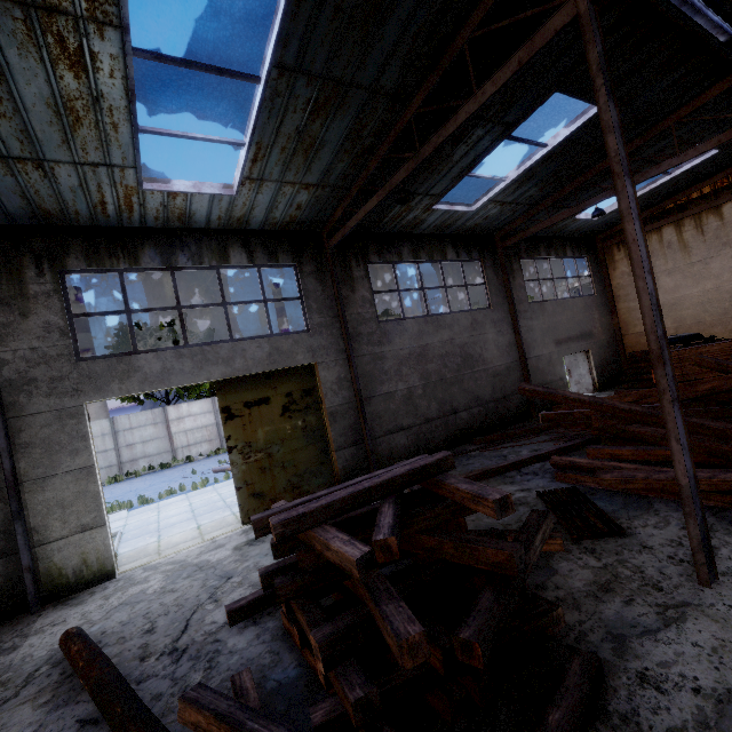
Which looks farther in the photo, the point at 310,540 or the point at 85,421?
the point at 85,421

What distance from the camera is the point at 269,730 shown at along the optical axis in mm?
3152

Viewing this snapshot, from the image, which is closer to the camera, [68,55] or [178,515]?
[68,55]

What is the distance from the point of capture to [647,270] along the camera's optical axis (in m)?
4.49

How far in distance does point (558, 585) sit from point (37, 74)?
33.0 ft

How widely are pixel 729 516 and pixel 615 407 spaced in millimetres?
2322

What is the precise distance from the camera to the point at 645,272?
4453 mm

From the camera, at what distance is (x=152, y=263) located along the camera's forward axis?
9008mm

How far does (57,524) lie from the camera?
761 cm

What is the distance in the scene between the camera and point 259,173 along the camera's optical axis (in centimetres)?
818

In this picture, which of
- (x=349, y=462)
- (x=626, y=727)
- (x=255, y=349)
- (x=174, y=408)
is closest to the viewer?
(x=626, y=727)

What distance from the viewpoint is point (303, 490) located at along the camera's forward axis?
10.5m

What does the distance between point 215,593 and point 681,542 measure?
7511mm

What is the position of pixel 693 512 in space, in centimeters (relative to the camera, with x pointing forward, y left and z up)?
(436, -391, -175)

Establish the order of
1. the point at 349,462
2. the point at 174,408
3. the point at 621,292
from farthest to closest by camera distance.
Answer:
the point at 174,408, the point at 621,292, the point at 349,462

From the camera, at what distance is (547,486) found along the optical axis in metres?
8.20

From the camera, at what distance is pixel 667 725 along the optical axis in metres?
3.01

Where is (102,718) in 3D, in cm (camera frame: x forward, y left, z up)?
(426, 307, -410)

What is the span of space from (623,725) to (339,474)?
8313 mm

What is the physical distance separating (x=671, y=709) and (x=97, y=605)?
28.7ft

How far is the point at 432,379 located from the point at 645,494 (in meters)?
7.01

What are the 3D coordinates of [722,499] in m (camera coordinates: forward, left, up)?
(5.98, -5.82, -2.18)
